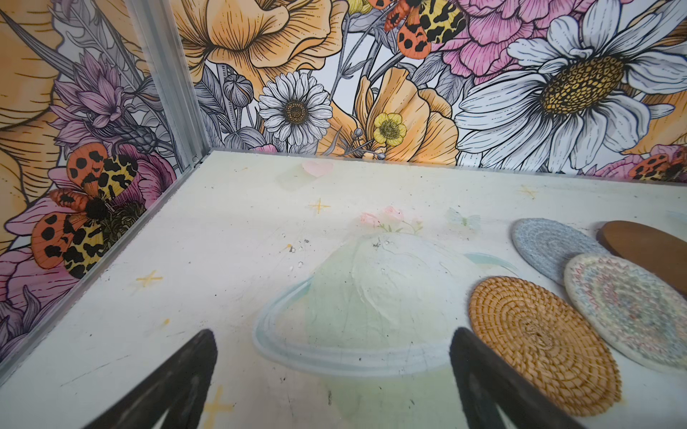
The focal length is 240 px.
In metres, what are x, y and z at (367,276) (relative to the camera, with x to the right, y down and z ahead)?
(0.033, 0.066, 0.247)

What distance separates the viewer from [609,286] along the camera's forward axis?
0.239 meters

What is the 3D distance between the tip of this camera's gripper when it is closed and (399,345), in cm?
13.1

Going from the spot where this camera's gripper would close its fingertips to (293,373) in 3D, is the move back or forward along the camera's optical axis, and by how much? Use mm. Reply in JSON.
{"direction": "forward", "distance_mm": 88}

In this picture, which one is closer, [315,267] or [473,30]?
[315,267]

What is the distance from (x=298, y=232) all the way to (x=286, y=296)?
8.0 centimetres

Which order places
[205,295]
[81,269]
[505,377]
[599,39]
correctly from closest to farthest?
[505,377], [205,295], [81,269], [599,39]

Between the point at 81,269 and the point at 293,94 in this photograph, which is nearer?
the point at 81,269

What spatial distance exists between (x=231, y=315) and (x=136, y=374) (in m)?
0.070

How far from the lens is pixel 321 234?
290mm

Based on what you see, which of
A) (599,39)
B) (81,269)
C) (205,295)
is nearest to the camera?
(205,295)

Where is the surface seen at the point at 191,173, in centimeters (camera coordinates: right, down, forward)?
(-21.9, -4.7, 36.9)

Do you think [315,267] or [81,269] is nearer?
[315,267]

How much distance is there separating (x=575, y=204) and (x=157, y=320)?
0.542 m

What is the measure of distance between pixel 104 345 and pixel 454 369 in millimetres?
251

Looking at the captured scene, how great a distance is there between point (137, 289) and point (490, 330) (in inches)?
12.65

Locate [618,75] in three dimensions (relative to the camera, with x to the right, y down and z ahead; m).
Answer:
(0.425, -0.183, 0.361)

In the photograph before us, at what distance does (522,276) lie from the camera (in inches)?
10.12

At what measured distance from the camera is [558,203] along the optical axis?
35.9 cm

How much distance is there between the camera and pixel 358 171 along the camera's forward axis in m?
0.398

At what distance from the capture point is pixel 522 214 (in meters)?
0.338

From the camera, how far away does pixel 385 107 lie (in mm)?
412

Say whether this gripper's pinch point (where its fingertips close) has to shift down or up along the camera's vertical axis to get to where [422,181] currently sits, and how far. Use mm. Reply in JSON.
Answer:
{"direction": "up", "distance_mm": 90}

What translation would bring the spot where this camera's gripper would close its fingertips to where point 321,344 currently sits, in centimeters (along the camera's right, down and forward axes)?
(-1.0, 5.4, 10.3)

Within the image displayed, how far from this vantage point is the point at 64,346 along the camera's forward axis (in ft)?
0.616

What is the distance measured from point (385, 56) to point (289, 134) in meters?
0.203

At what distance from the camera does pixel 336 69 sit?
38.3 cm
